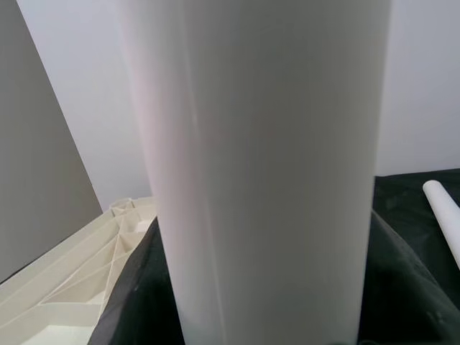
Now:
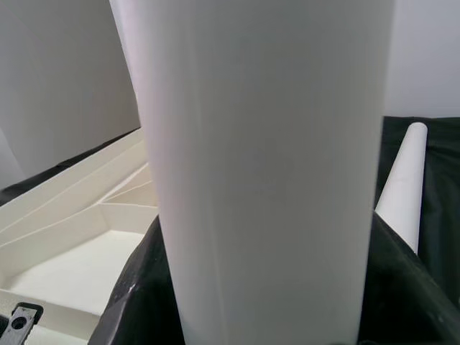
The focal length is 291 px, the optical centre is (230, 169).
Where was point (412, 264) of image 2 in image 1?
on the gripper
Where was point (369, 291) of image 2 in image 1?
on the gripper
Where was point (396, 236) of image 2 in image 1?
on the gripper
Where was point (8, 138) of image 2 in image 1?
out of view
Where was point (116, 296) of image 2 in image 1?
on the gripper
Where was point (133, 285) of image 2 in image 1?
on the gripper
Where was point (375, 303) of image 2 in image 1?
on the gripper
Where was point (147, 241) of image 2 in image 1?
on the gripper
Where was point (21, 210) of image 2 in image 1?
out of view
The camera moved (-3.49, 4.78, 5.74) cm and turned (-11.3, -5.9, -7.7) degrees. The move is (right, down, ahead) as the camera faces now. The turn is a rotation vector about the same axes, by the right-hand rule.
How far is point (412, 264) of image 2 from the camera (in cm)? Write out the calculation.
In image 1: it moves with the camera, so can't triangulate
Estimated depth ≈ 6.2 cm
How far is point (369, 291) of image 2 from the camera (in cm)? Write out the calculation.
In image 1: it moves with the camera, so can't triangulate
Estimated depth ≈ 6.3 cm
